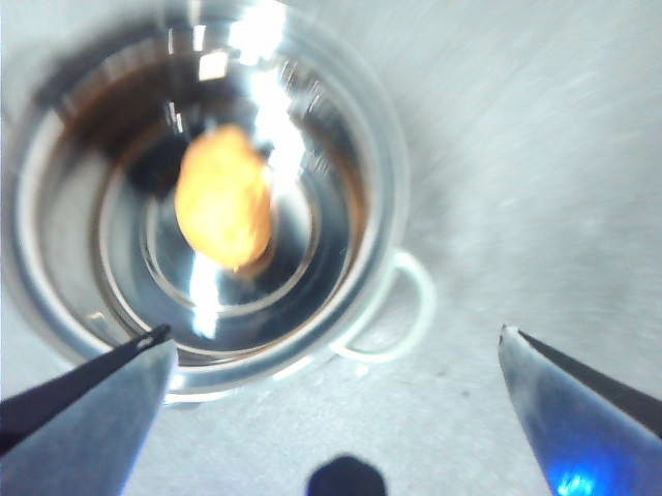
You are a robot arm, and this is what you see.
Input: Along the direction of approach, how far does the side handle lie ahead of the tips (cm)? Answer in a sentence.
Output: The gripper's remaining advance to be level with the side handle is 23.0 centimetres.
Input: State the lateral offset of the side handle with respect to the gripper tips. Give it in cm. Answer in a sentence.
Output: The side offset from the fingertips to the side handle works out to 5.7 centimetres right.
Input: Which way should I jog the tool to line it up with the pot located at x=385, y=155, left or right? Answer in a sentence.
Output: In this image, the pot sits on the gripper's right.
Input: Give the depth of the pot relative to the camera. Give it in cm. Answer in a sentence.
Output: Looking through the camera, the pot is about 28.1 centimetres away.
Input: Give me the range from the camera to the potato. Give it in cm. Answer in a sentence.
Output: The range from the camera to the potato is 29.8 centimetres.
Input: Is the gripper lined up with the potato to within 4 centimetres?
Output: Nope
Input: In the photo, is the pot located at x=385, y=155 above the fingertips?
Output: Yep.
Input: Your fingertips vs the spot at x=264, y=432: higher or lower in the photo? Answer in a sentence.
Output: The fingertips are higher in the photo.
